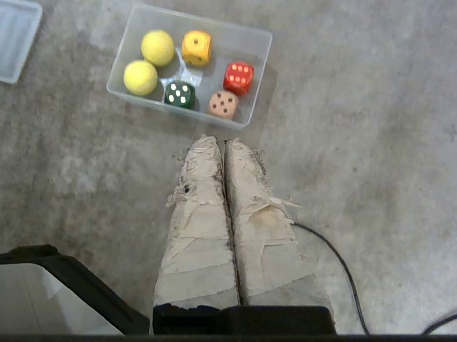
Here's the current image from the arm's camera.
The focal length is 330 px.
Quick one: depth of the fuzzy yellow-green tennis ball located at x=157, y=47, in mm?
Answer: Estimated at 608 mm.
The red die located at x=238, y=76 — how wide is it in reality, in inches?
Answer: It measures about 2.0 in.
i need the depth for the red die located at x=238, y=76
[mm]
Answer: It's about 594 mm away.
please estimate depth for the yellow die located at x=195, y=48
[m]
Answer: 0.607 m.
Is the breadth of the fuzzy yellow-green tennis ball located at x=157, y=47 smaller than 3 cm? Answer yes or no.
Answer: no
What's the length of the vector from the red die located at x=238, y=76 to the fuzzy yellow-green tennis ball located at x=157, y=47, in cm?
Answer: My estimate is 16.1 cm.
